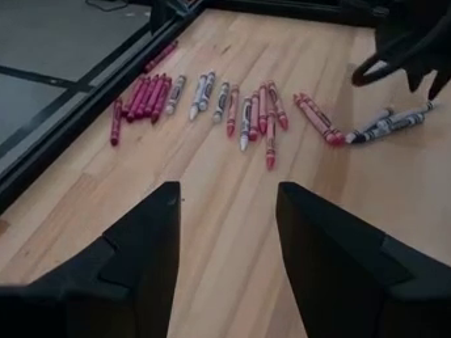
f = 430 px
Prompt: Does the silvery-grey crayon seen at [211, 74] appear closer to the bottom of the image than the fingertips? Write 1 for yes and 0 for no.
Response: 0

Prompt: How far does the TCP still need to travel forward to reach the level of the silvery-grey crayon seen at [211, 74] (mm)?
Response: Around 433 mm

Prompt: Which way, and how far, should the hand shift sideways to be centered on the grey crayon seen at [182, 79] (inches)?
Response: 1.2 in to the left

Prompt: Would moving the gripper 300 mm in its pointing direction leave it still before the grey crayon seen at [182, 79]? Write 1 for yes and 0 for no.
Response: 1

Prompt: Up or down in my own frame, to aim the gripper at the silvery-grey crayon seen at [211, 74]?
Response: Down

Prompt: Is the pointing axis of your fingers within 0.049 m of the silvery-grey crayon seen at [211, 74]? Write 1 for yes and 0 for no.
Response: 0

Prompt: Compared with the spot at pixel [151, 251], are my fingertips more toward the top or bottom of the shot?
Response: Top

